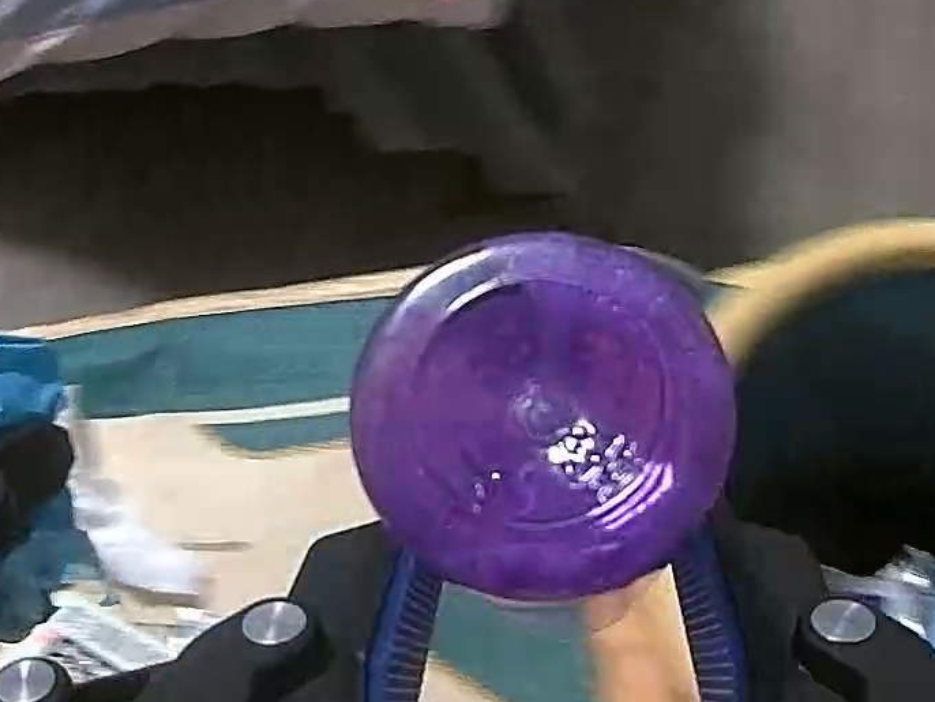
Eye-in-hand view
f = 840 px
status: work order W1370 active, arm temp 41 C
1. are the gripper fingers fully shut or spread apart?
They are spread apart.
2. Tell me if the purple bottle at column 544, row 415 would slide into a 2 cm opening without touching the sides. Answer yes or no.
No
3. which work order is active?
W1370
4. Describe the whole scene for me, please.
A gripper with black jaws and blue ribbed pads has a shiny, round purple object, which looks like the end of a bottle, in front of the camera. Behind it is a blurry beige and teal surface, with a dark round opening with a yellowish rim on the right and a jumble of blue and white items on the left. The top of the view is mostly grey and dark shadow.
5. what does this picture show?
A wrist-camera view of a gripper with a round, glossy purple object between its blue-padded fingers, over a blurry beige and teal background.
